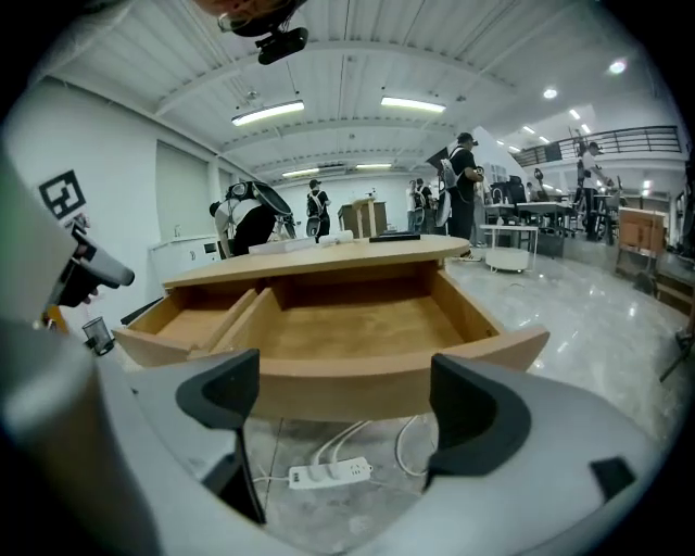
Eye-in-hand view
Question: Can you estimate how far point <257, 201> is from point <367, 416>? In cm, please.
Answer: around 162.2 cm

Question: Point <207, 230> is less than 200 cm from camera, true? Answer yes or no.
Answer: no

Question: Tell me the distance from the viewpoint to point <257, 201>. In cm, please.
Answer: around 130.2 cm

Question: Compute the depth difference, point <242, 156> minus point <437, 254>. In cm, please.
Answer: around 309.9 cm

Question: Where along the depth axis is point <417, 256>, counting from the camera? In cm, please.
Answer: around 26.1 cm

